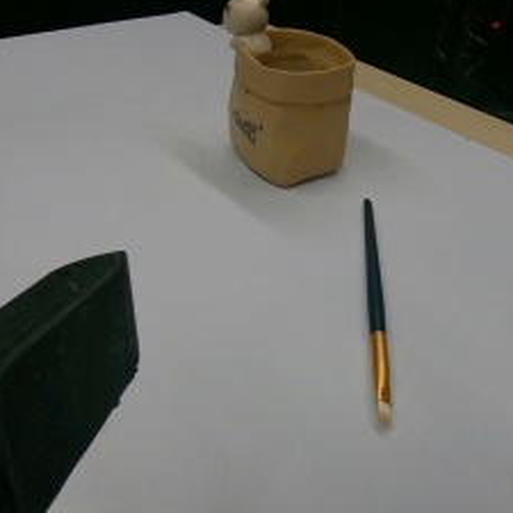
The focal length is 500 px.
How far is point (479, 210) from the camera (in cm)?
31.1
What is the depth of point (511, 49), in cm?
176.9
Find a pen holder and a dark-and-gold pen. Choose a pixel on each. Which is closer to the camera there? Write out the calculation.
Pen holder: pixel (290, 96), depth ≈ 27.6 cm
Dark-and-gold pen: pixel (375, 283), depth ≈ 24.4 cm
Comparison: 24.4 < 27.6
Answer: dark-and-gold pen
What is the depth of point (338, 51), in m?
0.309
